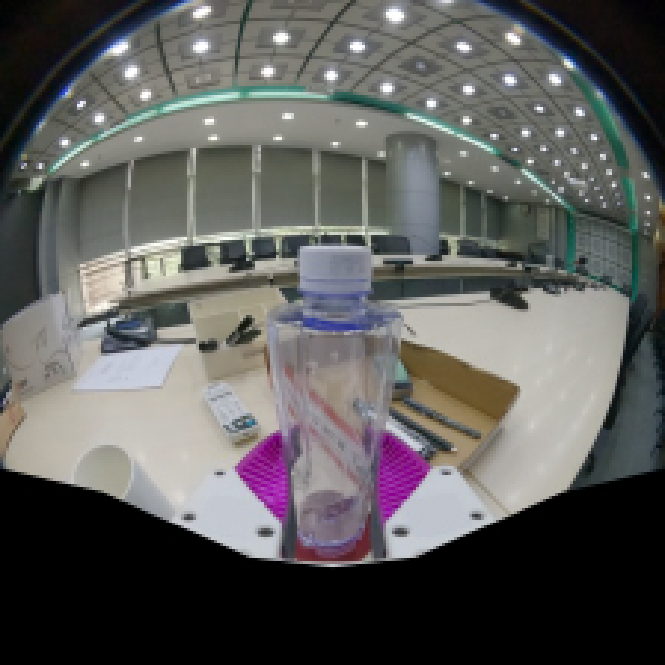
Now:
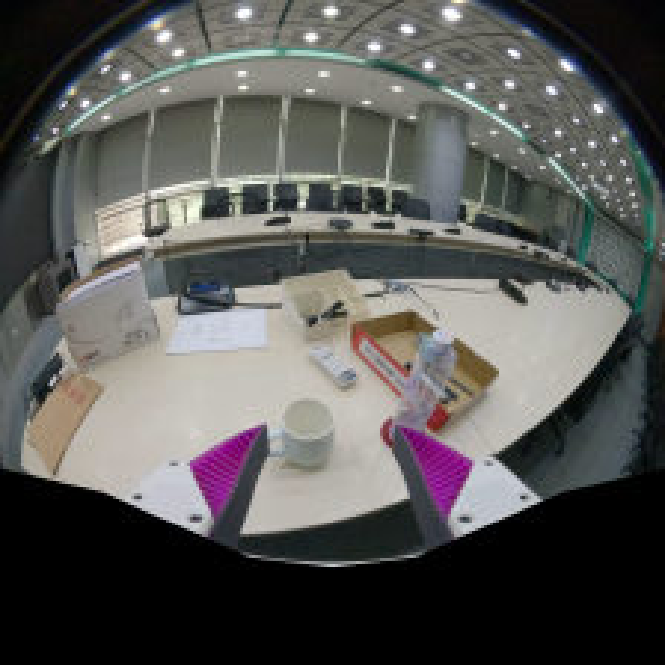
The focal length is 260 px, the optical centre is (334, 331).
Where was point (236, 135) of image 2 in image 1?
[210, 189]
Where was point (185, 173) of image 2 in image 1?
[164, 230]
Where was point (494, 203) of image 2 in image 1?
[475, 233]
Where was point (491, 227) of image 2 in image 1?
[475, 254]
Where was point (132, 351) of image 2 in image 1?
[52, 386]
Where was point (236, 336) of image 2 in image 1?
[136, 375]
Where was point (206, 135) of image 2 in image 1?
[181, 189]
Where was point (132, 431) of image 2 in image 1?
out of view
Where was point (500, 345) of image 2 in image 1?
[507, 357]
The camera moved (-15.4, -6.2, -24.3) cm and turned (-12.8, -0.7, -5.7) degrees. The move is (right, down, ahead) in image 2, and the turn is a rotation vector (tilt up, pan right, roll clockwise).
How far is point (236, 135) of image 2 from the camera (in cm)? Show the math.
Same point in image 1: (210, 189)
Lens distortion: too large to triangulate
Depth ~ 365.9 cm
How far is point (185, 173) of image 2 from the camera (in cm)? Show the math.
Same point in image 1: (164, 230)
Lens distortion: too large to triangulate
Depth ~ 366.4 cm
